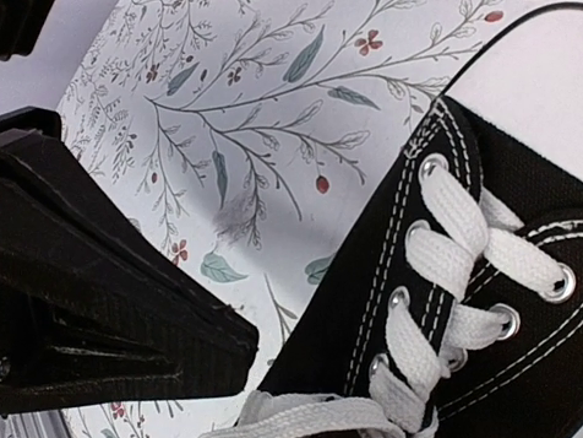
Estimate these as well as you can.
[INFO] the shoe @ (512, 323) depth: 9 centimetres.
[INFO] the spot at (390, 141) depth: 15 centimetres.
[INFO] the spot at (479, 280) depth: 9 centimetres.
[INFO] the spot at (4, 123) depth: 11 centimetres.
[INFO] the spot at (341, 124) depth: 17 centimetres.
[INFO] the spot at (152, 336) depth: 8 centimetres.
